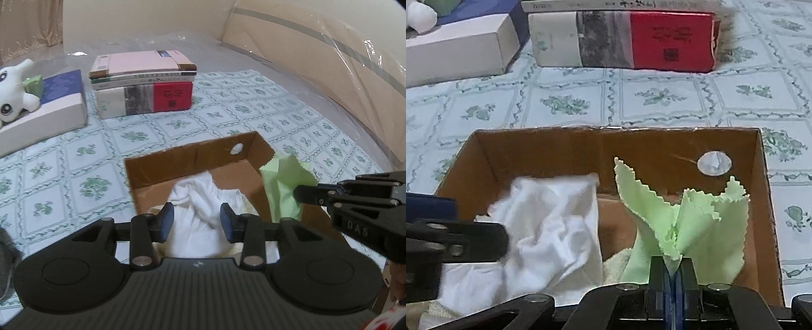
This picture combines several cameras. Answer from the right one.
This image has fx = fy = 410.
Query: What's the depth to the surface at <523, 164>, in cm? Round it. Reply in plain English.
Result: That's 32 centimeters.
Query: What's the depth to the surface at <463, 80>, in cm? Round it. Reply in plain English.
Result: That's 50 centimeters.
Query: What's the depth to the white flat box located at <414, 55>, in cm? Round it. Reply in plain English.
Result: That's 48 centimeters.
